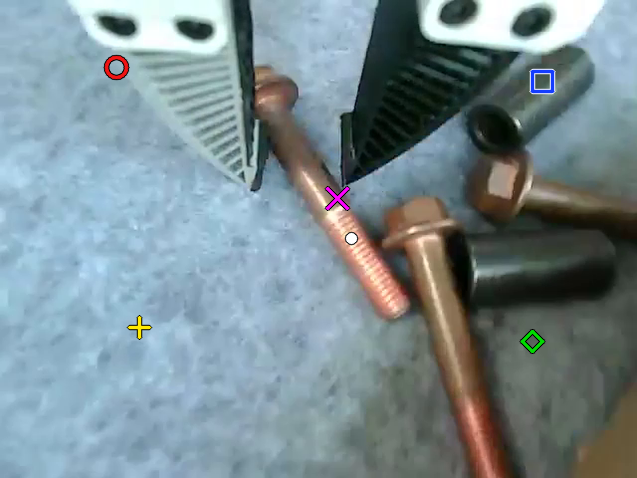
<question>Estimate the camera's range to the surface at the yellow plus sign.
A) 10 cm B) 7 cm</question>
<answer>A)</answer>
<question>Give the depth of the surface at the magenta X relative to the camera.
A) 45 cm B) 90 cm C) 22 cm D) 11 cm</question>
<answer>D)</answer>
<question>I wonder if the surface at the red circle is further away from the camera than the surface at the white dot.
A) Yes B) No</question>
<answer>A)</answer>
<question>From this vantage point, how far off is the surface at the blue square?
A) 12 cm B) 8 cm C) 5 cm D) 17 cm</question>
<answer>A)</answer>
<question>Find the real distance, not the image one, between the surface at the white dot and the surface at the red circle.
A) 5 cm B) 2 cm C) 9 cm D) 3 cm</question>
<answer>C)</answer>
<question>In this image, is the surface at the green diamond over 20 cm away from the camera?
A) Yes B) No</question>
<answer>B)</answer>
